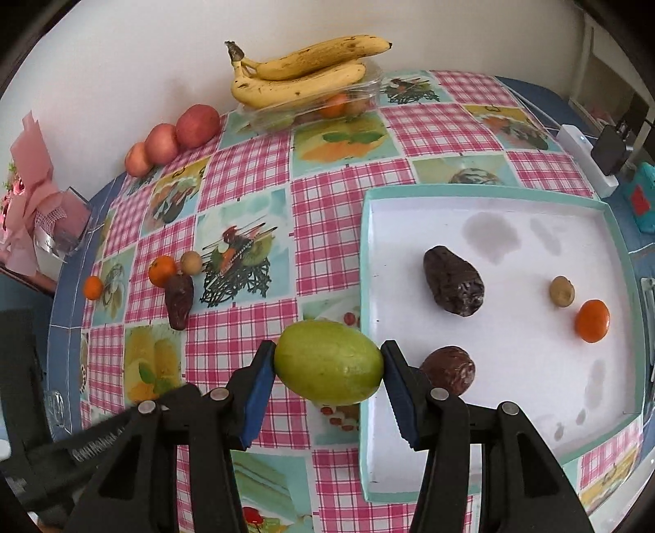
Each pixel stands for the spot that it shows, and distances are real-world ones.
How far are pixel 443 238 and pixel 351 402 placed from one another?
155 millimetres

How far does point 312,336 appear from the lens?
105 millimetres

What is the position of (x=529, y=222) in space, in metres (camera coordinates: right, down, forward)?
(0.195, -0.058, 0.179)

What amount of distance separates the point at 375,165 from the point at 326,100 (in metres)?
0.109

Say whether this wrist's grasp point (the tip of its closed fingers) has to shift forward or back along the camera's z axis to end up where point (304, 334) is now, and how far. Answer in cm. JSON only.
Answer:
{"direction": "back", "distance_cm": 2.2}

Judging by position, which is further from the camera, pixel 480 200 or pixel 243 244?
pixel 243 244

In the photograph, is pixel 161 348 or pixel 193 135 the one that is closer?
pixel 161 348

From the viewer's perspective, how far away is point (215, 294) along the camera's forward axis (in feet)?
0.752

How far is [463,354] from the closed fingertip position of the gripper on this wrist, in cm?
8.7

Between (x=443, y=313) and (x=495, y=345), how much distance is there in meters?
0.051

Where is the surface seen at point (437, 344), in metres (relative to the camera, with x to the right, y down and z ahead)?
(0.081, 0.046, 0.167)

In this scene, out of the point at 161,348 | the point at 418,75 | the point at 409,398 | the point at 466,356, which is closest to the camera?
the point at 409,398

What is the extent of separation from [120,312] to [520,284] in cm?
45.9

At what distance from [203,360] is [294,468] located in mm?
127

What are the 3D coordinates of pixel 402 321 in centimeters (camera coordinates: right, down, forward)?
(5.7, 3.0, 17.9)

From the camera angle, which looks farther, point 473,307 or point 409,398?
point 473,307

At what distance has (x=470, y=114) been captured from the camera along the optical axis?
0.800ft

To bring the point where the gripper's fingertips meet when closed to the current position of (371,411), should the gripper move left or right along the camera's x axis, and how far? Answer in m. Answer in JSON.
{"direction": "right", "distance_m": 0.031}

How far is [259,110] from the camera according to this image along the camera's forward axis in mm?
239

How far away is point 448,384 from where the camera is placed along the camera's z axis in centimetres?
13.2

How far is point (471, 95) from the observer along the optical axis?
0.259m

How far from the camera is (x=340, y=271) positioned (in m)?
0.208

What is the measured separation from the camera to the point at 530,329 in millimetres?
150

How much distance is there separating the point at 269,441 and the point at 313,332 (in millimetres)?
131

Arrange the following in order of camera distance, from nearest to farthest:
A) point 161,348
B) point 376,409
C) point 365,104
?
point 376,409 → point 161,348 → point 365,104

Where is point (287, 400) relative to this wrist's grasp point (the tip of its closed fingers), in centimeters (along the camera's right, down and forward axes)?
(-3.1, 5.7, 5.1)

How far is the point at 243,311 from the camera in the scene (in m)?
0.215
